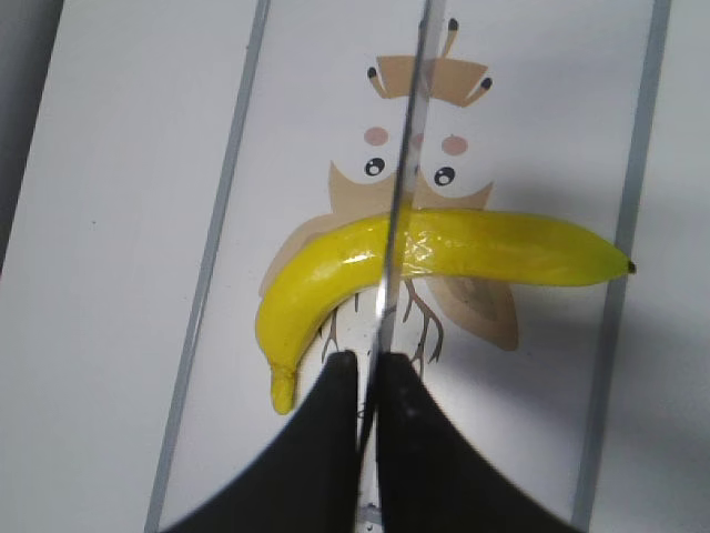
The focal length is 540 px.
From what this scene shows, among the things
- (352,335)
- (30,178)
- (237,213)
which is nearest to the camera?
(352,335)

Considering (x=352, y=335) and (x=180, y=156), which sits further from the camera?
(x=180, y=156)

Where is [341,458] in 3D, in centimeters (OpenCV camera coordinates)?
(-0.2, 3.1, 8.2)

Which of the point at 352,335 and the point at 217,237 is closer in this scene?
the point at 352,335

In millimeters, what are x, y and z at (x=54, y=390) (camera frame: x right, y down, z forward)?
(-189, 87, 342)

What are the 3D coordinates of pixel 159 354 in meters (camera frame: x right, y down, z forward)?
(-0.117, 0.062, 0.324)

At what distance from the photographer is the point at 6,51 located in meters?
0.360

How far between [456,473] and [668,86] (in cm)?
25.6

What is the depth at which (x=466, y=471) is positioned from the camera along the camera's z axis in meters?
0.074

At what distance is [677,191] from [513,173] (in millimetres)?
75

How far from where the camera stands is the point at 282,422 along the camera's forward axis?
0.298 metres

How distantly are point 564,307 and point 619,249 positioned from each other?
0.123 feet

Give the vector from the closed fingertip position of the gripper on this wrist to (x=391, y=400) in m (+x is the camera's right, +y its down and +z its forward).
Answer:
(0.004, -0.006, -0.025)

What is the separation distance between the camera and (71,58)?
0.350 metres

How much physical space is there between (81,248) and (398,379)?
0.300 meters

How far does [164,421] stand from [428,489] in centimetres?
28.7

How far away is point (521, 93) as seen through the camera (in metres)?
0.275

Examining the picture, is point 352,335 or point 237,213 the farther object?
point 237,213

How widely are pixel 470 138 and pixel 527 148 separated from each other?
0.028 meters

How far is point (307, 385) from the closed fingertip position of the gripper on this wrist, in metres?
0.180

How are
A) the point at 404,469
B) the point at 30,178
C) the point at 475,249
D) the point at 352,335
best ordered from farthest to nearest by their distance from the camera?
1. the point at 30,178
2. the point at 352,335
3. the point at 475,249
4. the point at 404,469

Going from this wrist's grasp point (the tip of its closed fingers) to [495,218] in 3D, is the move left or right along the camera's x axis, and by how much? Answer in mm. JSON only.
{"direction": "right", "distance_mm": 62}

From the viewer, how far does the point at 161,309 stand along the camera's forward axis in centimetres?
32.5

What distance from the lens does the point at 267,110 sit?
12.21 inches

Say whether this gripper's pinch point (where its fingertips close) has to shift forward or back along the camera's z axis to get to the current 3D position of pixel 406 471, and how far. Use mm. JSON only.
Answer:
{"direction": "back", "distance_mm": 44}

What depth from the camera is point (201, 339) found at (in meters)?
0.314

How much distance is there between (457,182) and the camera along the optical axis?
28.0 centimetres
